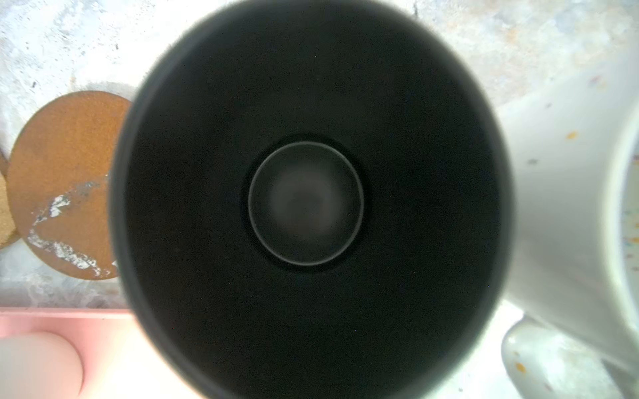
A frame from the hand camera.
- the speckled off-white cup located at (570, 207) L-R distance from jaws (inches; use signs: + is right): +2.4
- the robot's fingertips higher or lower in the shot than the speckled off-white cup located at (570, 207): lower
